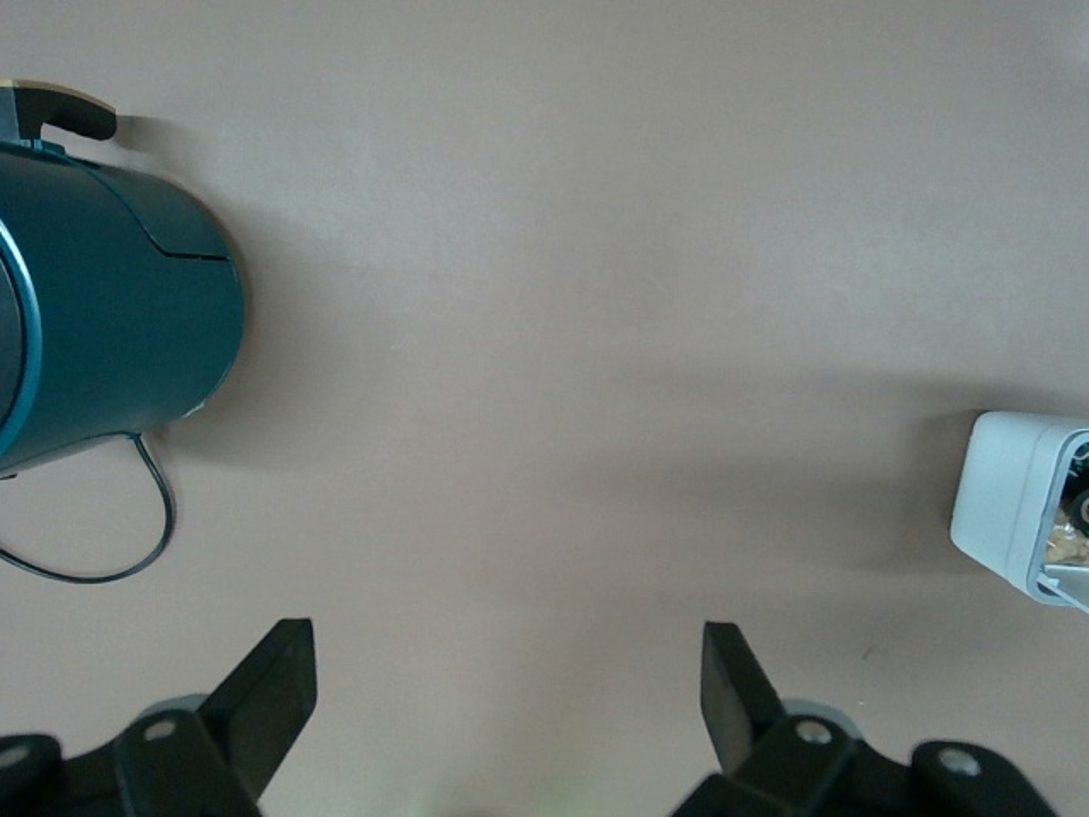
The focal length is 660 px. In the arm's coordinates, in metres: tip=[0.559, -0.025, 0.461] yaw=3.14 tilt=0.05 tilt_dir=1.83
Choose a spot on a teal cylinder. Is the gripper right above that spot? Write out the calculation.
Teal cylinder: at (102, 307)
Spot straight below the gripper: (532, 412)
Gap right in the image ≈ -0.261 m
Gap up in the image ≈ 0.100 m
Image right, in the arm's axes = (cos(yaw), sin(yaw)) = (cos(3.14), sin(3.14)) = (-1.000, 0.002)
Image up, in the arm's axes = (-sin(yaw), cos(yaw)) = (-0.002, -1.000)
Move = gap right × image right + gap up × image up = -0.261 × (-1.000, 0.002) + 0.100 × (-0.002, -1.000) = (0.261, -0.101) m
Target = tip + move = (0.559, -0.025) + (0.261, -0.101) = (0.820, -0.126) m
Length of the move = √(0.261² + (-0.101)²) = 0.280 m
Lined up (within 0.02 m)? 0.280 ≥ 0.02, so no
